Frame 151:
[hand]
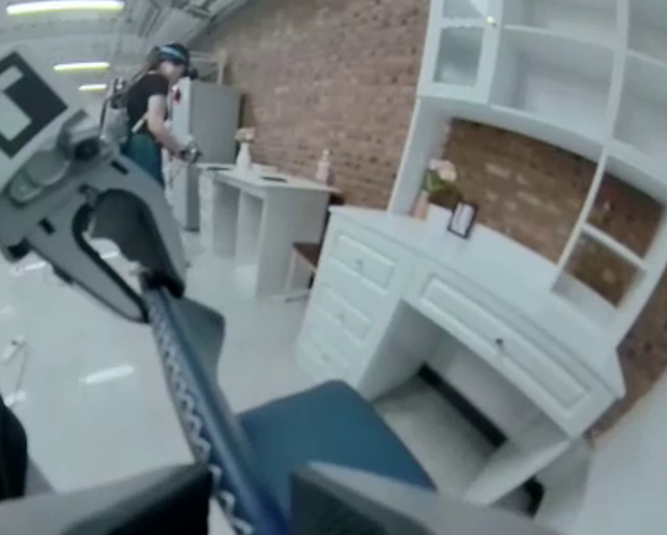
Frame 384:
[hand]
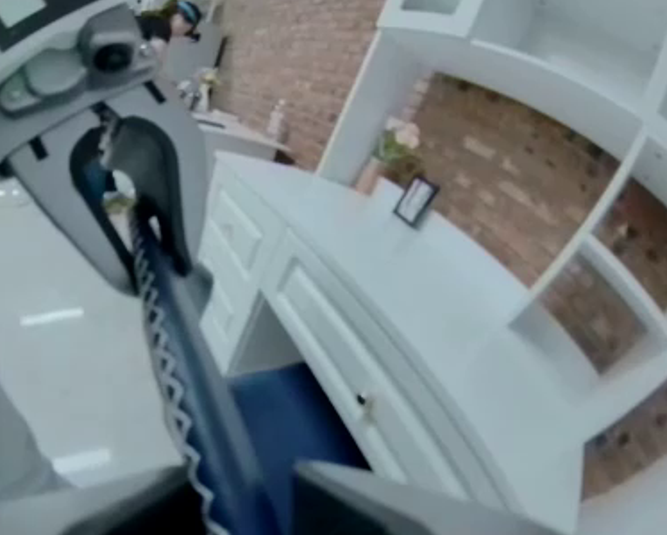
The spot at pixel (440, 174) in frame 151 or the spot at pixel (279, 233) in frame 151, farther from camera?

I'd go with the spot at pixel (279, 233) in frame 151.

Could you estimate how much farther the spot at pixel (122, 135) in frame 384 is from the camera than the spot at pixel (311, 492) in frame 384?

Close to 5.2 centimeters.

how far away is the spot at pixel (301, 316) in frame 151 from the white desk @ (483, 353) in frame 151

Estimated: 119.6 centimeters.

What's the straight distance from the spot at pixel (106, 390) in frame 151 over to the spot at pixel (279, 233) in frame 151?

About 129.6 centimeters.

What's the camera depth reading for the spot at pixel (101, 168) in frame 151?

Roughly 13.9 centimeters.

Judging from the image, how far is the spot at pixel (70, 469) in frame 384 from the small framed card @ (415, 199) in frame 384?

Just about 138.0 centimeters.

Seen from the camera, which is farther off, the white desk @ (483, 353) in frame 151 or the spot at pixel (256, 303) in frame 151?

the spot at pixel (256, 303) in frame 151

